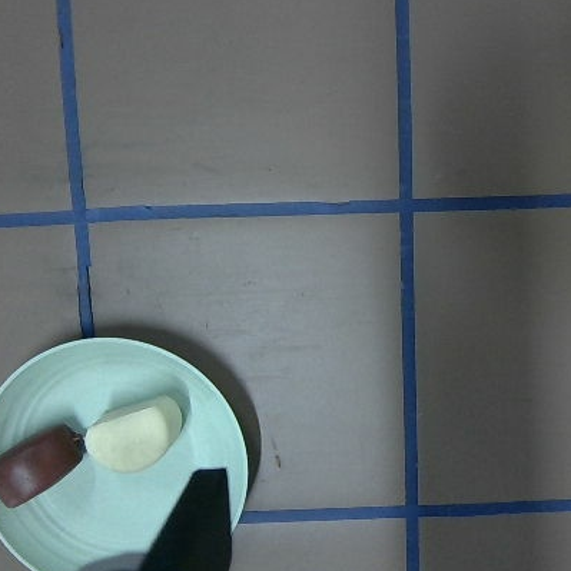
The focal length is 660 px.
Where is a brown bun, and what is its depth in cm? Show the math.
Position in the image: (33, 467)
Opposite edges: (24, 440), (49, 485)
Apparent size = sqrt((49 - 24)**2 + (485 - 440)**2) = 51 px
True size ~ 3.7 cm
Depth = focal length * true size / apparent size = 660 * 3.7 / 51 = 47.9 cm
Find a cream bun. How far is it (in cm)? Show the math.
Position in the image: (136, 434)
Opposite edges: (126, 409), (145, 468)
Apparent size = sqrt((145 - 126)**2 + (468 - 409)**2) = 62 px
True size ~ 4.4 cm
Depth = focal length * true size / apparent size = 660 * 4.4 / 62 = 46.8 cm
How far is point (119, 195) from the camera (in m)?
0.49
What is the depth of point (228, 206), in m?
0.49
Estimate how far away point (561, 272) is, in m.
0.50
